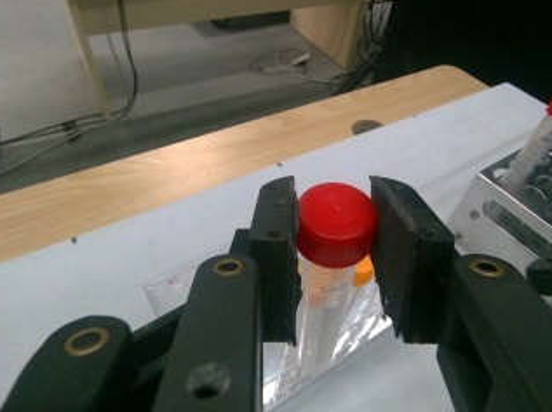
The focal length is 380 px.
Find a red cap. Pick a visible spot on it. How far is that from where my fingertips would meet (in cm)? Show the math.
Where the fingertips would meet: pixel (326, 228), depth ≈ 11.4 cm
Red cap: pixel (336, 207), depth ≈ 9.8 cm
Ahead = object depth - fingertip depth = 9.8 - 11.4 = -1.6 cm
Right of the fingertips ≈ 0.2 cm
Down from the fingertips ≈ -0.6 cm
Distance = √(ahead² + right² + down²) = √((-1.6)² + 0.2² + (-0.6)²) = 1.7 cm
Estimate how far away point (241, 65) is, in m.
1.932
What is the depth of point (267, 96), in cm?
174.9
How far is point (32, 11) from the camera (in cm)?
214.7
